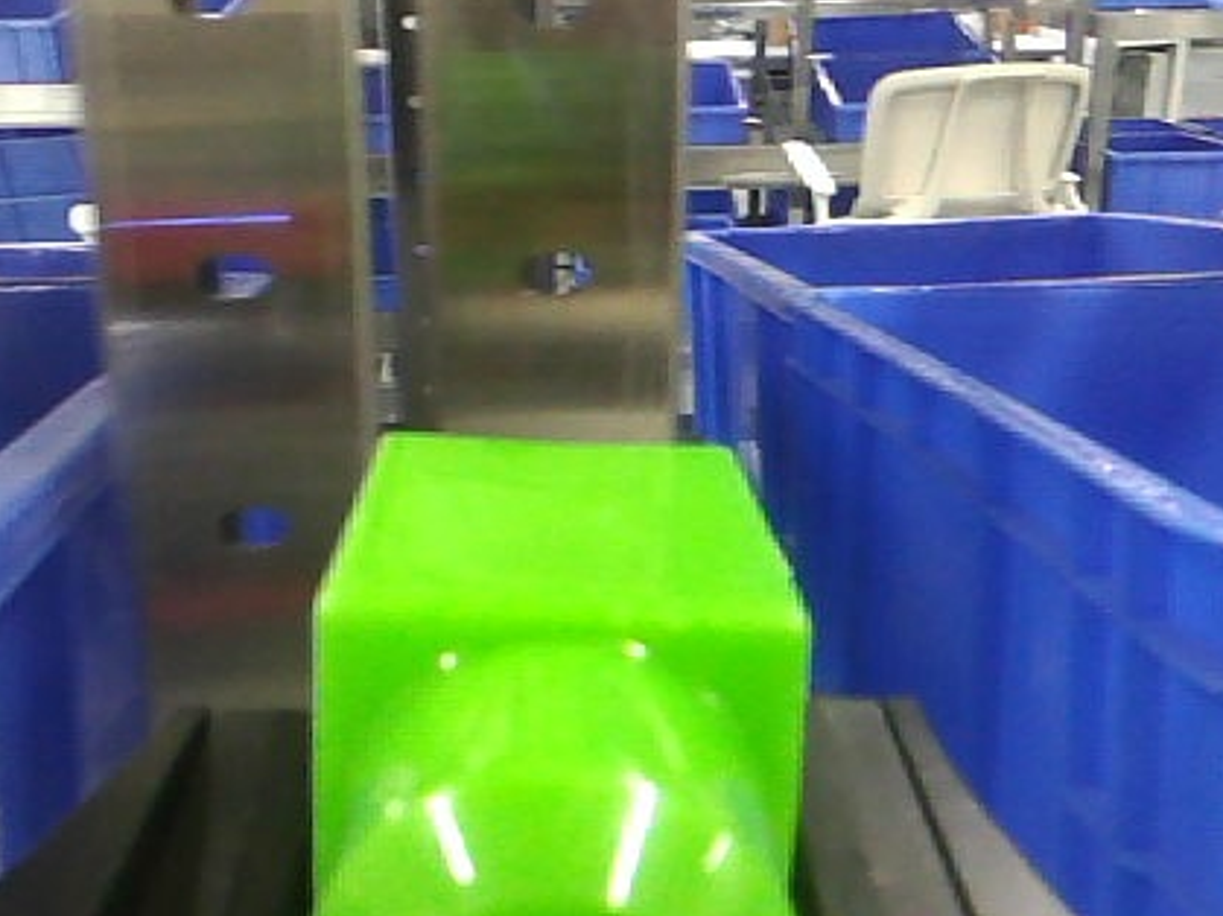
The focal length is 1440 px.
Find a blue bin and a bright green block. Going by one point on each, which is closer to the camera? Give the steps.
Blue bin: pixel (1136, 599), depth ≈ 30.5 cm
Bright green block: pixel (558, 716), depth ≈ 8.8 cm
Comparison: 8.8 < 30.5
Closer: bright green block
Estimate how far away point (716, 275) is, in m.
0.825
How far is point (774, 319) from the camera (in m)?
0.655
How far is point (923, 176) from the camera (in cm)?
252.2
